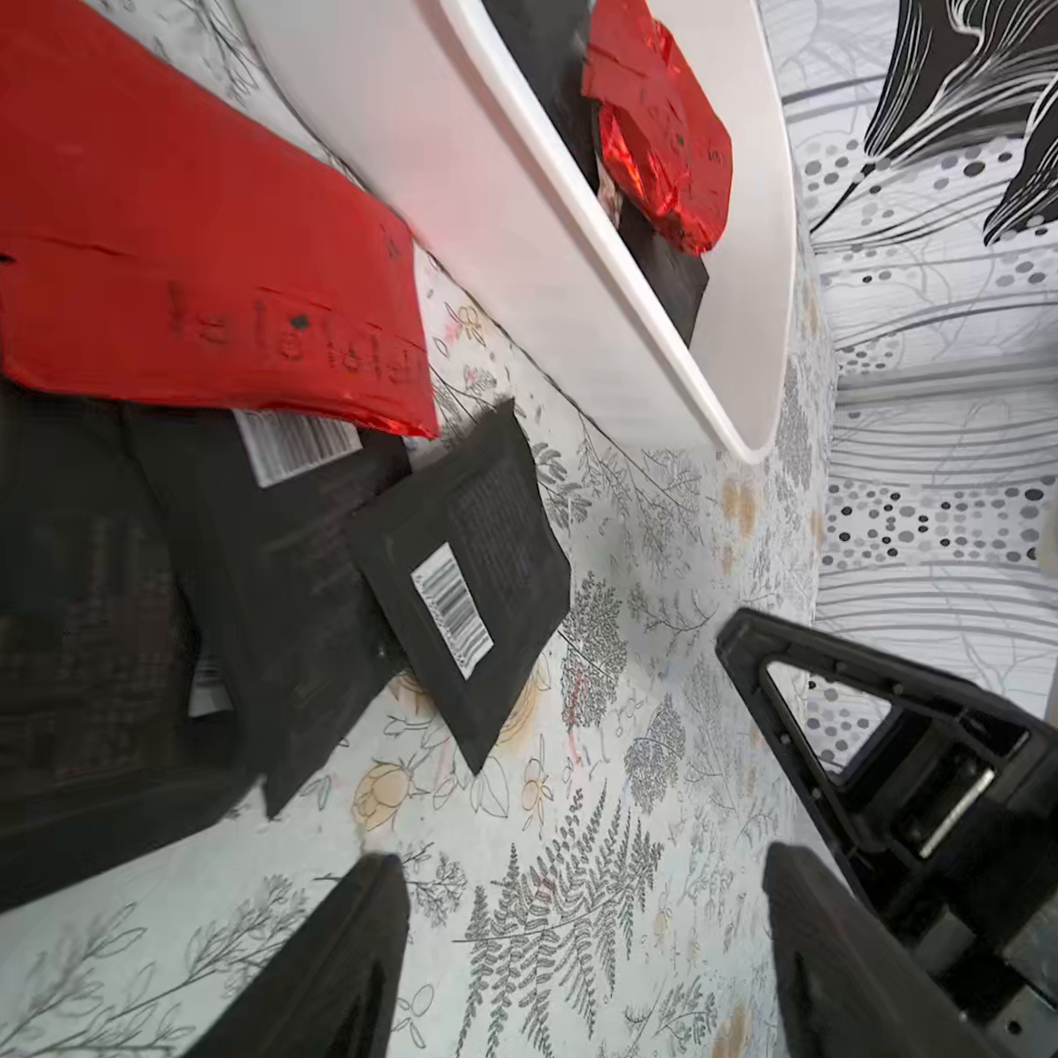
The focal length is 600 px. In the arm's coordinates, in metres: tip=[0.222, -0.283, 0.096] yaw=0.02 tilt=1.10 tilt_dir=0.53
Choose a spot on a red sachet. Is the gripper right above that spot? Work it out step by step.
Red sachet: at (201, 275)
Where the gripper would land: (311, 785)
Error right in the image ≈ -0.027 m
Error up in the image ≈ 0.091 m
Image right, in the arm's axes = (cos(yaw), sin(yaw)) = (cos(0.02), sin(0.02)) = (1.000, 0.020)
Image up, in the arm's axes = (-sin(yaw), cos(yaw)) = (-0.020, 1.000)
Move = error right × image right + error up × image up = -0.027 × (1.000, 0.020) + 0.091 × (-0.020, 1.000) = (-0.029, 0.090) m
Goal = tip + move = (0.222, -0.283) + (-0.029, 0.090) = (0.193, -0.193) m
Distance to move = √((-0.029)² + 0.090²) = 0.095 m
Lined up (within 0.02 m)? 0.095 ≥ 0.02, so no
